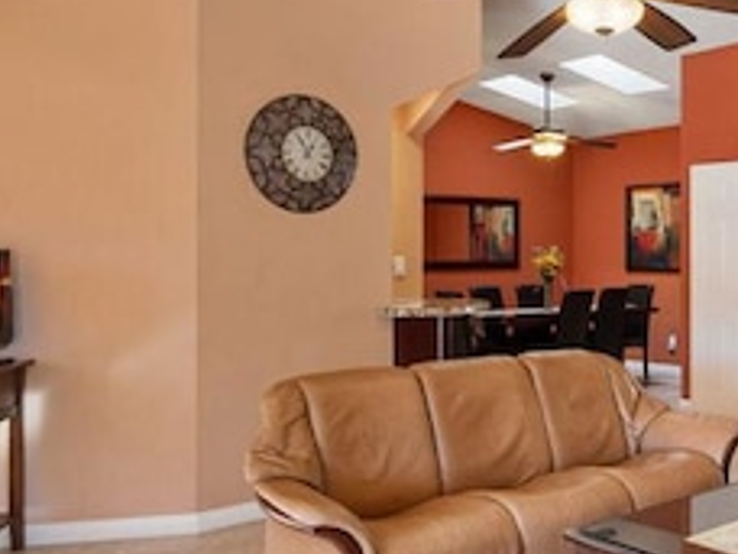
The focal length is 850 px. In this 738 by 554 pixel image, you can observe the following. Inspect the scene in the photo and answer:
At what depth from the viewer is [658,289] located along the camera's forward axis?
946 cm

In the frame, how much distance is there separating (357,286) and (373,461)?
1.74 meters

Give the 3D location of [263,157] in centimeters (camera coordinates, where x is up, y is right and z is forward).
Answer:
(63, -48, 468)

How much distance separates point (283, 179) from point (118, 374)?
1.23m

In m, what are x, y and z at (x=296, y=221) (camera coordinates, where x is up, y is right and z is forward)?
(0.30, -0.32, 4.77)

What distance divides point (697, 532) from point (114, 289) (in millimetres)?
3191

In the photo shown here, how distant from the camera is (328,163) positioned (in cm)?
480

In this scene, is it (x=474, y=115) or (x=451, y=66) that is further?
(x=474, y=115)

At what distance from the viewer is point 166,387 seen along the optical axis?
459cm

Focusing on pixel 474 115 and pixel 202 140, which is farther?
pixel 474 115

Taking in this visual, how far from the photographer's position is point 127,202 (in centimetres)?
463

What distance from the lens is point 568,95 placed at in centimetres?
905

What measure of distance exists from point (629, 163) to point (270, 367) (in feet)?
21.4

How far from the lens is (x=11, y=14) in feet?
15.4

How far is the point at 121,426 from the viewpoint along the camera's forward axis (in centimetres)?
461

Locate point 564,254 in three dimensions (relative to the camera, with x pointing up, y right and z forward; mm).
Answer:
(300, 2579, 10753)

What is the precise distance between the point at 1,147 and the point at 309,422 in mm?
2356

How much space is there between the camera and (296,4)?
15.5 ft

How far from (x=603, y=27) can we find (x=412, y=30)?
67.5 inches

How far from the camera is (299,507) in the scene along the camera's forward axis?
280cm
